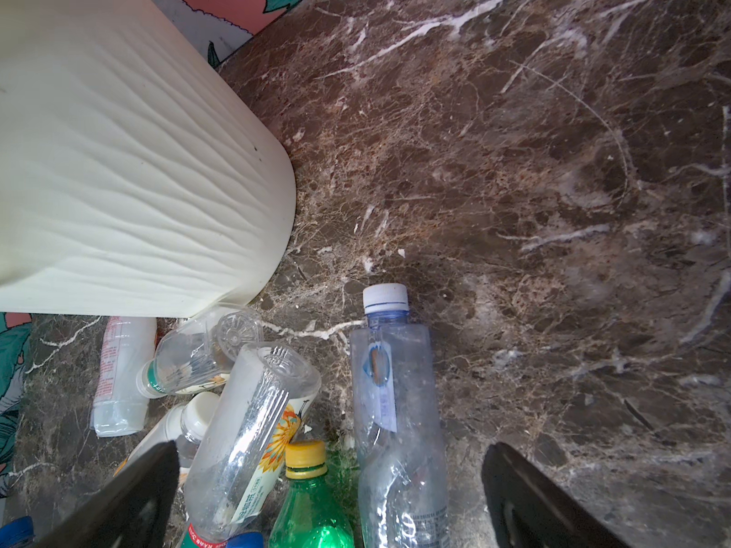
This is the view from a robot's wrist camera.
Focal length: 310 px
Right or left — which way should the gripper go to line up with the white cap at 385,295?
Right
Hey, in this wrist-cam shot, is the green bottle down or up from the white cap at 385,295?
Down
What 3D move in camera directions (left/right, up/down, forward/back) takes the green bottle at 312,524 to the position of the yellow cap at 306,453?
Left by 0 cm, up by 4 cm, forward by 1 cm
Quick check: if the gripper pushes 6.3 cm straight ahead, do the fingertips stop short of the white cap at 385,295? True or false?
True
